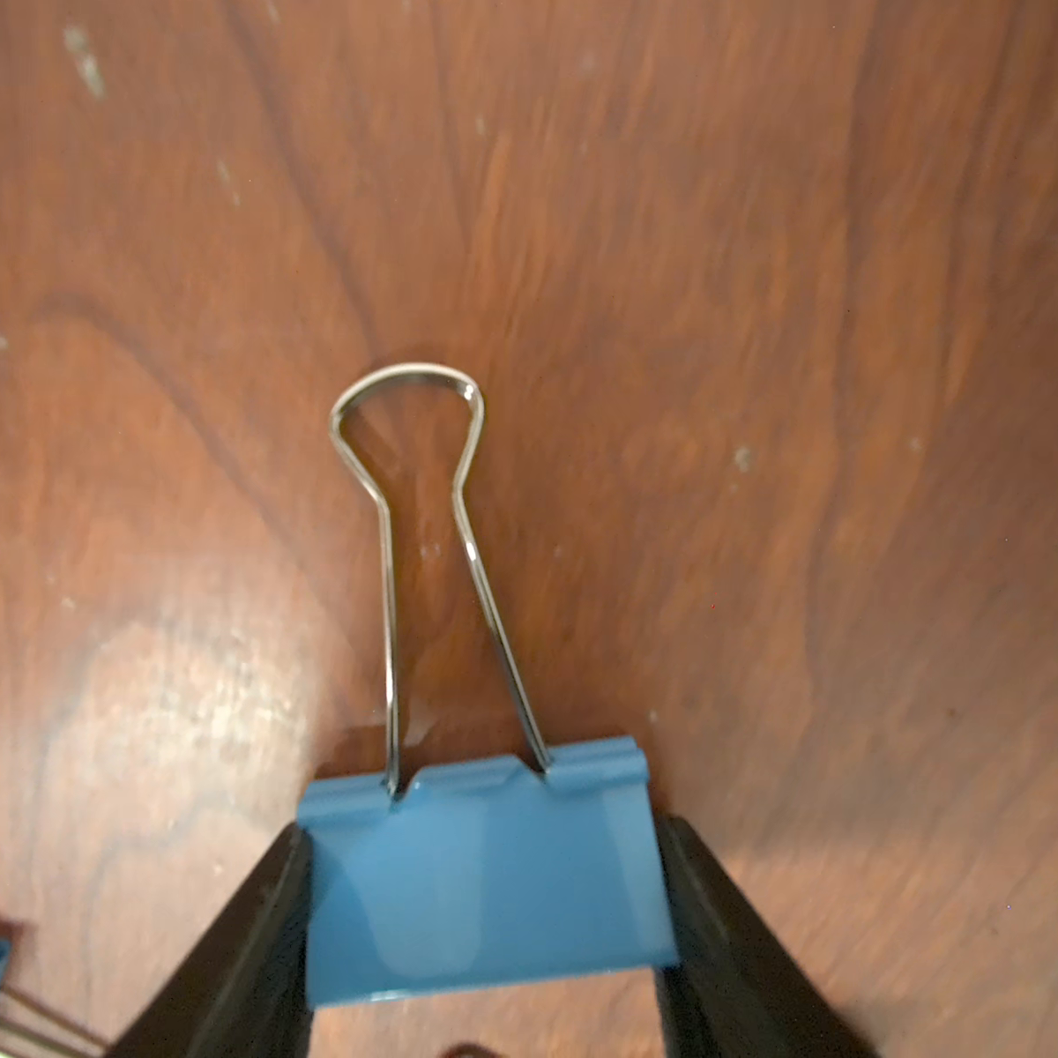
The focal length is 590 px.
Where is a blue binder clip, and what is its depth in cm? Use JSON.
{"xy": [491, 875], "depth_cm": 7.9}
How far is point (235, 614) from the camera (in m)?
0.083
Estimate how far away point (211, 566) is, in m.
0.081
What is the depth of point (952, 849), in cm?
9.6
